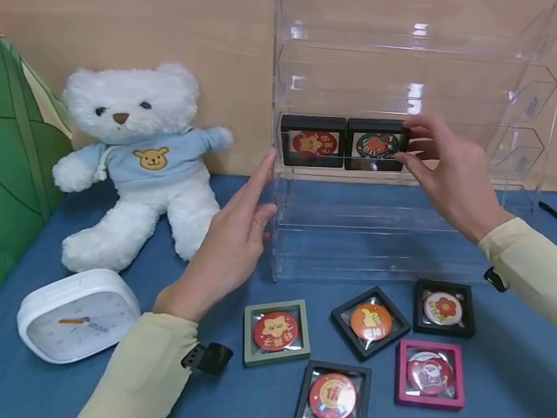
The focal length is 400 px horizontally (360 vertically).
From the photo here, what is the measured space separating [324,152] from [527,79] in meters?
0.278

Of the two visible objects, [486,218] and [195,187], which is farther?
[195,187]

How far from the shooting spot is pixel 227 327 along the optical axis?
1.626ft

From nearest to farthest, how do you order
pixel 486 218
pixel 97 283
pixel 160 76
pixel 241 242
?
1. pixel 486 218
2. pixel 241 242
3. pixel 97 283
4. pixel 160 76

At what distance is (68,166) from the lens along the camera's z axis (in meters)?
0.560

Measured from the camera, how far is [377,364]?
455 millimetres

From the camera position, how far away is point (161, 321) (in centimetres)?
37.3

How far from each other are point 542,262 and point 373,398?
0.242m

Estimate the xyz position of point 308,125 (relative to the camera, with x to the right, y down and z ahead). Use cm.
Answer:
(3.2, -10.0, 43.5)

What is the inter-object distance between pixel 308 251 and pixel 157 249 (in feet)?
0.639

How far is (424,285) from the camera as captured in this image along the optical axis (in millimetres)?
500

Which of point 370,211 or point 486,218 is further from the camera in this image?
point 370,211

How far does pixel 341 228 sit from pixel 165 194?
244 mm

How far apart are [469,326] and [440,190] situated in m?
0.212

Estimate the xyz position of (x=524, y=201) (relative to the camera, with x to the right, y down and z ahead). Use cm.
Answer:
(39.2, -1.1, 58.0)

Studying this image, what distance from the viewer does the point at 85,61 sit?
1.513 m

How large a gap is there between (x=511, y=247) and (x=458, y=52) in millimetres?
281

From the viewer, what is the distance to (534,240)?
333mm

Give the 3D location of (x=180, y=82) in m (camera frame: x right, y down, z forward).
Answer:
(-0.124, -0.182, 0.548)

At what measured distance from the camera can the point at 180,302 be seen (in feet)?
1.281

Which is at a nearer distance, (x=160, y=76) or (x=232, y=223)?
(x=232, y=223)

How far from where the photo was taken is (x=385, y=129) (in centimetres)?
42.2

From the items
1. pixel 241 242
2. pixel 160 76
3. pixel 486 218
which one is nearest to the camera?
pixel 486 218
